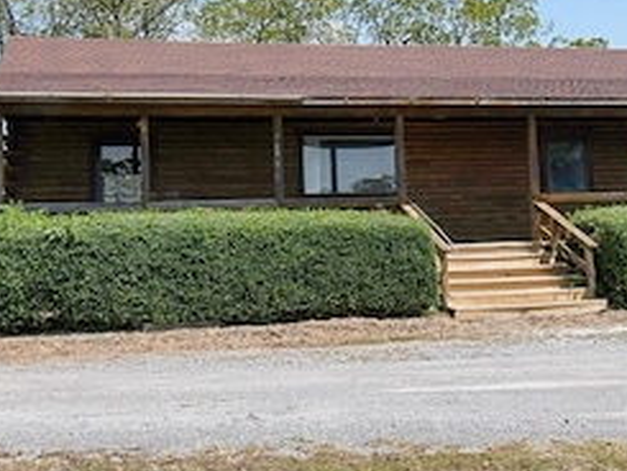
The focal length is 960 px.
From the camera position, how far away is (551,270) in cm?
1480

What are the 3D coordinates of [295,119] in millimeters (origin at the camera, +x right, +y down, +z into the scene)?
(-332, -2177, 17690)

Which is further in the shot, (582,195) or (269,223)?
(582,195)

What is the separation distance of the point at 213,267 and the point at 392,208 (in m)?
4.78

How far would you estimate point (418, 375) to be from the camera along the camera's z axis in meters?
8.79

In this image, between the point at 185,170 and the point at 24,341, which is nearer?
the point at 24,341

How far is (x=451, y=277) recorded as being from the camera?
14308 millimetres

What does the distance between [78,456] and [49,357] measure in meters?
5.35

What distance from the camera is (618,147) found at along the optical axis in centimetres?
1910

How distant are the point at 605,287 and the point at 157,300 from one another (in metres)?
6.39

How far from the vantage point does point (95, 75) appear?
16.9 meters

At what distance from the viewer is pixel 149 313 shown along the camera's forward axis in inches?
487

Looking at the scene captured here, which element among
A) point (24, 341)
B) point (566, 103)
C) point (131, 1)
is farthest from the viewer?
point (131, 1)

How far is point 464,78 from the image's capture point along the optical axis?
18.8 metres

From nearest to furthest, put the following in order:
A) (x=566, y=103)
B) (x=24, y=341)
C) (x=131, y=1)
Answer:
(x=24, y=341), (x=566, y=103), (x=131, y=1)

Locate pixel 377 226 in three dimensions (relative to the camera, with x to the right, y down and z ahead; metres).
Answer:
(0.87, -0.14, 13.14)

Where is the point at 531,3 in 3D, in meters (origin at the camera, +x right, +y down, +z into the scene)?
(8.33, -8.88, 35.98)

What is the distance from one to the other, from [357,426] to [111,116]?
1131 cm

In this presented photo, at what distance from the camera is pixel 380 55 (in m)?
21.5

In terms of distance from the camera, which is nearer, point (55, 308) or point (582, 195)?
point (55, 308)

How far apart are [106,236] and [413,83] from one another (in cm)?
752

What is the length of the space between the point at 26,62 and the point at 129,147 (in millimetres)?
3270

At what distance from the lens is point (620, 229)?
44.6ft
